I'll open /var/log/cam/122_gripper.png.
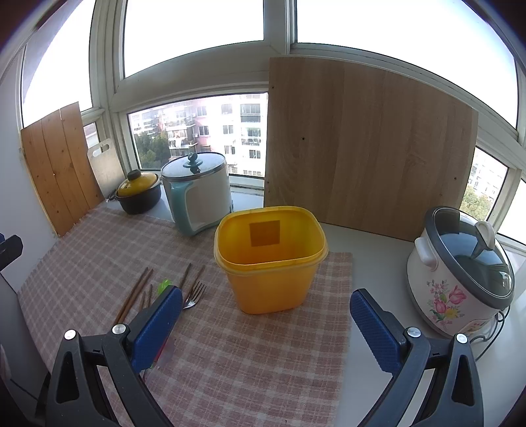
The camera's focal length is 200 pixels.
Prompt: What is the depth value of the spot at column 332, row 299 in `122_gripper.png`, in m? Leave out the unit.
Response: 0.338

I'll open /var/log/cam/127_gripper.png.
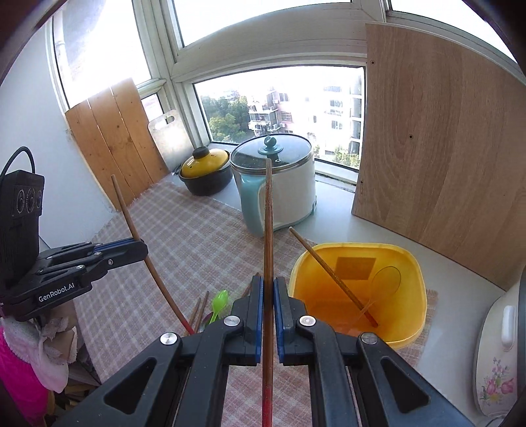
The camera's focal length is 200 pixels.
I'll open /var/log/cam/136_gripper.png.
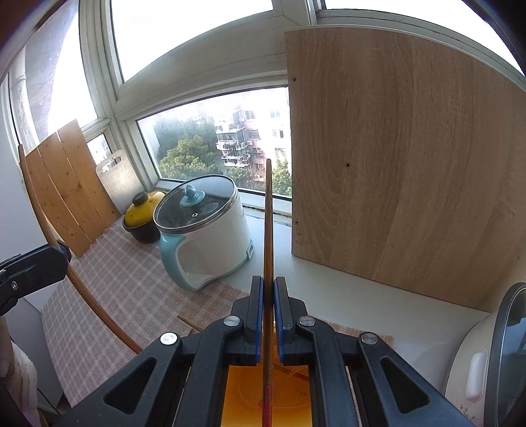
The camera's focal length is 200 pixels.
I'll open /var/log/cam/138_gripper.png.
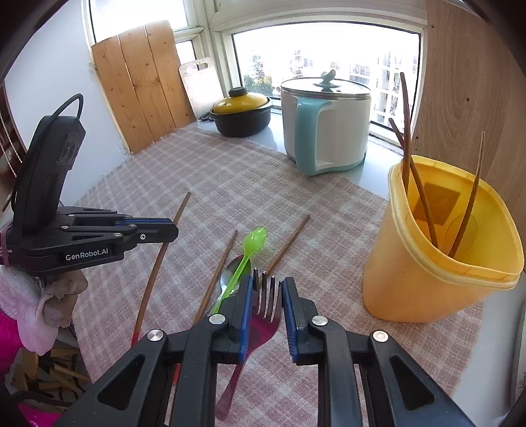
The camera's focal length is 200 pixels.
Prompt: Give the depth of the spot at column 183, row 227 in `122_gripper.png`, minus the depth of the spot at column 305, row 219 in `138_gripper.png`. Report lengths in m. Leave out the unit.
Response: 0.141

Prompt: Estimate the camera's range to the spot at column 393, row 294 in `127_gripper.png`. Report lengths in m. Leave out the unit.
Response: 0.219

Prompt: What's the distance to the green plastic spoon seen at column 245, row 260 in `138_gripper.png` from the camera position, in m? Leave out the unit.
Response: 0.241

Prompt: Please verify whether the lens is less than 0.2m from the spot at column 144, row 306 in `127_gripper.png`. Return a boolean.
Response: False

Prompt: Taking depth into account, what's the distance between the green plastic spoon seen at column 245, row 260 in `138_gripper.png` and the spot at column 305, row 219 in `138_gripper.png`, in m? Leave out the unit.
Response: 0.104

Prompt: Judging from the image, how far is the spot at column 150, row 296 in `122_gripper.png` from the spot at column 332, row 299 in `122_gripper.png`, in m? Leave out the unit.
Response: 0.349

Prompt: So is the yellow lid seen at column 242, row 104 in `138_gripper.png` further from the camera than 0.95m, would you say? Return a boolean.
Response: False

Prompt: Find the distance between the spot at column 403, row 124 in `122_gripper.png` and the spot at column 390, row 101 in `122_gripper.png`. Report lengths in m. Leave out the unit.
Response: 0.058

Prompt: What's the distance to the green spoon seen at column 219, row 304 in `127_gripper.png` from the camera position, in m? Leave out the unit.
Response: 0.315

